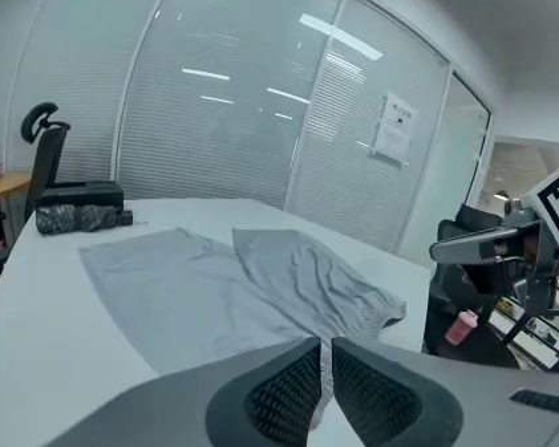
The spot at pixel [376, 125] and the spot at pixel [404, 230]: which one is nearer to the camera?
spot at pixel [376, 125]
Depth-wise, the spot at pixel [263, 228] or the spot at pixel [399, 82]: which comes first?
spot at pixel [263, 228]
Report the depth value at the spot at pixel [230, 349]. Measure in mm.
220
